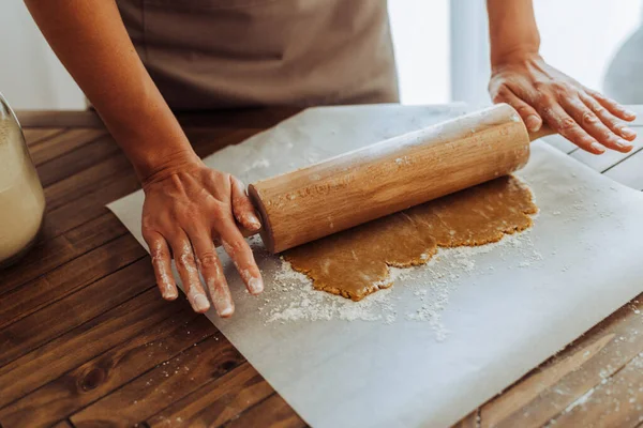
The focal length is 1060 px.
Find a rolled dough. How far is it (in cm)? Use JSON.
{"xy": [413, 238], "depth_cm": 103.8}
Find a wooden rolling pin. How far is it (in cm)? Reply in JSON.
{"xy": [390, 177], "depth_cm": 103.8}
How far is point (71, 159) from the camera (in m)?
1.227
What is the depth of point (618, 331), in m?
0.918
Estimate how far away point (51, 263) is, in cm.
106.1
